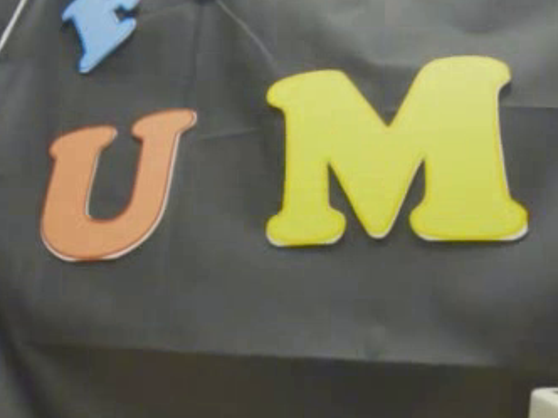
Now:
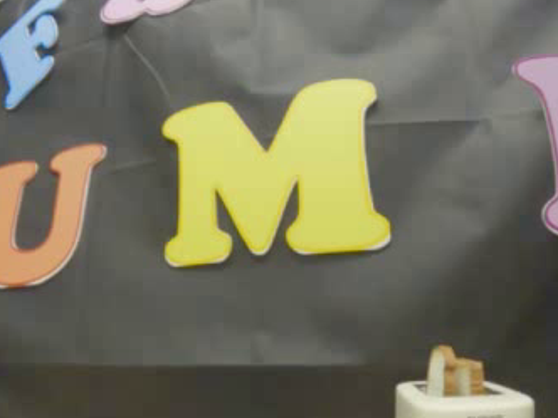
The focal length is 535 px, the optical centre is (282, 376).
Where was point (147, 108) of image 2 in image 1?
[246, 74]
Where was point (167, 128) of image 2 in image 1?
[272, 95]
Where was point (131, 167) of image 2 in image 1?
[227, 135]
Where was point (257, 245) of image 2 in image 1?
[376, 228]
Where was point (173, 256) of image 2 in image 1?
[277, 234]
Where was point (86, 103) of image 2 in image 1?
[173, 67]
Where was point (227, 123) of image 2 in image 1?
[342, 93]
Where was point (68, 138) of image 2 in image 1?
[151, 103]
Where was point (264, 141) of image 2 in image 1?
[385, 115]
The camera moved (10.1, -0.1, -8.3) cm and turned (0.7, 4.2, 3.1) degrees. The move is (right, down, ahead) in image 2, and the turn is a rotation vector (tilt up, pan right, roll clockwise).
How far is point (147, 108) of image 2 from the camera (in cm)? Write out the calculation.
Same point in image 1: (246, 74)
Lens distortion: too large to triangulate
Depth ≈ 85.0 cm
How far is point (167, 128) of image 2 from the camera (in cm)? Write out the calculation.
Same point in image 1: (272, 95)
Lens distortion: too large to triangulate
Depth ≈ 83.0 cm
